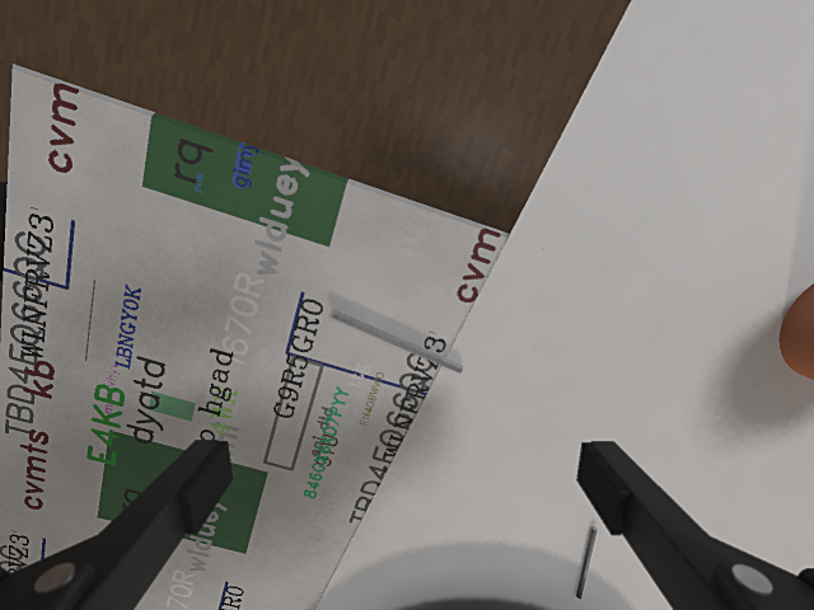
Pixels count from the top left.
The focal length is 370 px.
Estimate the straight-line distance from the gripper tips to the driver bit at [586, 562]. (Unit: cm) 17.4 cm
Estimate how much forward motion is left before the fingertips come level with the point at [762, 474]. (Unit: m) 0.077 m
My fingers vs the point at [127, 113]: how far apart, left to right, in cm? left 10.9 cm
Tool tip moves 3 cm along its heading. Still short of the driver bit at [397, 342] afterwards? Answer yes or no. yes
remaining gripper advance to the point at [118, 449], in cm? 7.7 cm
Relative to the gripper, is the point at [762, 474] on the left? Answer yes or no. no
